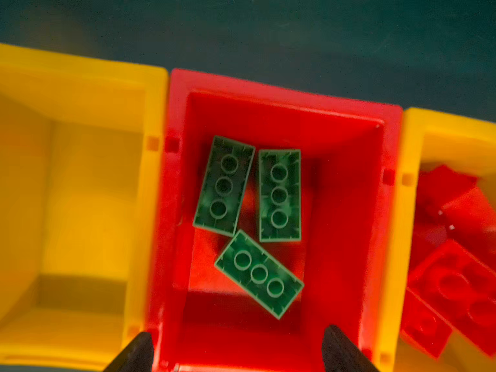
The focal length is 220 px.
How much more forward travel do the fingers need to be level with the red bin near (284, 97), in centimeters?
5.6 cm
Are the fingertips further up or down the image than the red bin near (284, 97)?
down
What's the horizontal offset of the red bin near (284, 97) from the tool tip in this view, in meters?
right: 0.026 m
